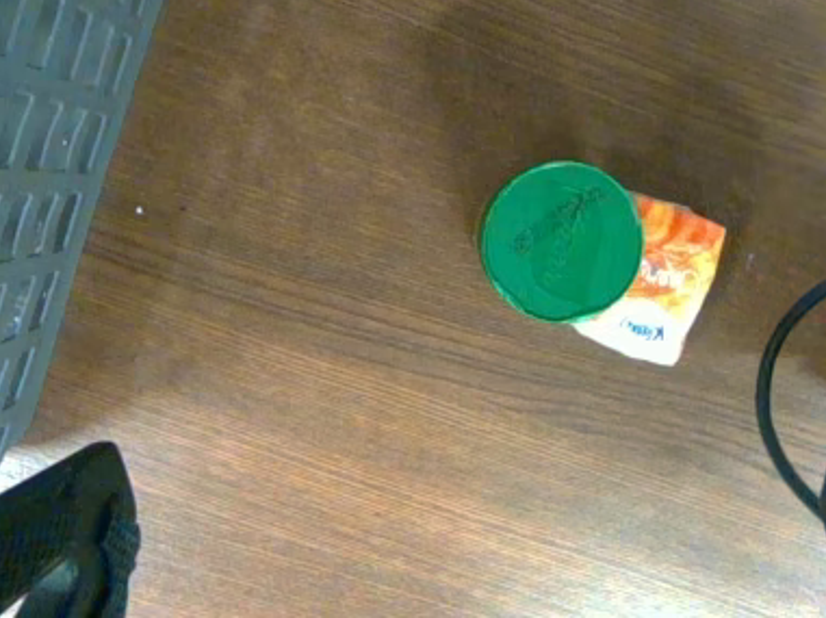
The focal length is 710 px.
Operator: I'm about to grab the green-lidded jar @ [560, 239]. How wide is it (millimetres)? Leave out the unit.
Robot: 66
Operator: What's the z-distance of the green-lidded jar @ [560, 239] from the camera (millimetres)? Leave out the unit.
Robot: 286
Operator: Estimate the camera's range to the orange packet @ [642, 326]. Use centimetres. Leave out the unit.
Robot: 34.0
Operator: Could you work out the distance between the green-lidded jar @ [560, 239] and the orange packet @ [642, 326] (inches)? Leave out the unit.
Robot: 3.3
